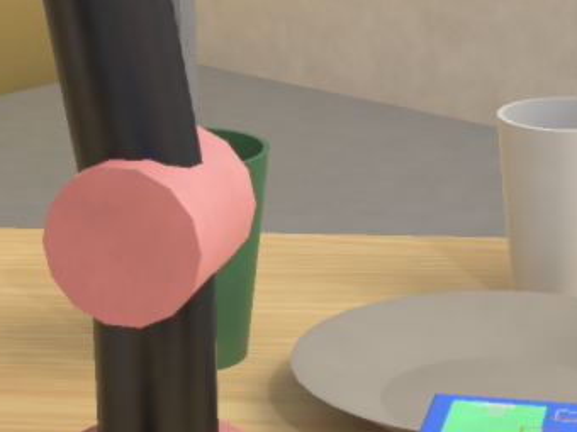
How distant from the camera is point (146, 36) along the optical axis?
81.0 cm

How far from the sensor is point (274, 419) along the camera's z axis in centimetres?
99.8

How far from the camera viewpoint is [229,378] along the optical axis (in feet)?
3.44

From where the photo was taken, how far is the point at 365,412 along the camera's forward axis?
0.98 m

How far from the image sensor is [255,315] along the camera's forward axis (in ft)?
3.73

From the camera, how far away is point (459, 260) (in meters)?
1.23
